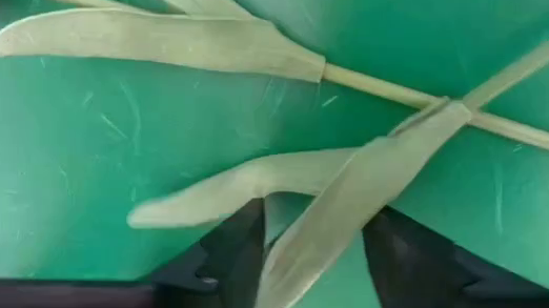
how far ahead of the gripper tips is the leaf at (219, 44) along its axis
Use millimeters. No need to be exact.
9 mm
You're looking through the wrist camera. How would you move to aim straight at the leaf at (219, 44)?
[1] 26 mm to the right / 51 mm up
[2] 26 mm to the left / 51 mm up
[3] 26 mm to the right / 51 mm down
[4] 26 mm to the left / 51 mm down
[2] 26 mm to the left / 51 mm up
